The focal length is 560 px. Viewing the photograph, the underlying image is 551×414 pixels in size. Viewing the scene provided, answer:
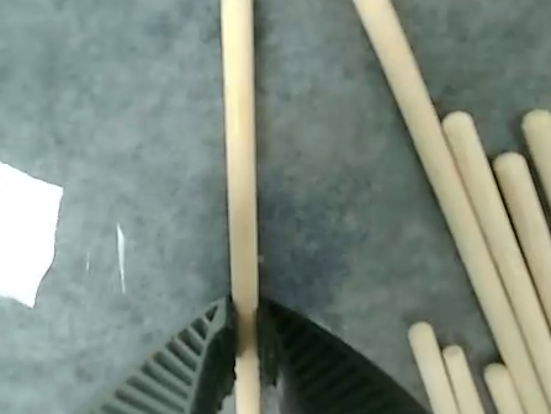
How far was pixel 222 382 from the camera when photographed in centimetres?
10.9

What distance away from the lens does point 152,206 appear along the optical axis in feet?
0.36

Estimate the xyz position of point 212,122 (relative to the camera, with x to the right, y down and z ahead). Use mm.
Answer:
(-12, -16, 105)

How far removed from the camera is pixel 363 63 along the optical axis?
4.06 inches

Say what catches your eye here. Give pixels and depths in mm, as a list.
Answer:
- single chopstick (238, 112): 101 mm

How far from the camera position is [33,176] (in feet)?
0.35

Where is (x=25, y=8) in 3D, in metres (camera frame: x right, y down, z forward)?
(-0.043, -0.034, 0.098)

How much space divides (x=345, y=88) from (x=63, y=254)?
2.53 inches

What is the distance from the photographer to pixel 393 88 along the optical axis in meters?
0.10

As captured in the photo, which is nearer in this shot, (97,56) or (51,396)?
(97,56)

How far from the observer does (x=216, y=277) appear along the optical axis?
0.378 feet

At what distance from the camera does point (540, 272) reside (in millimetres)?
115

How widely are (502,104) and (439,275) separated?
1.45 inches

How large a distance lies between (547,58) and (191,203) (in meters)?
0.07

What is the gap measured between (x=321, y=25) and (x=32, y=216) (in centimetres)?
6.6

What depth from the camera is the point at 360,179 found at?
11.0 centimetres
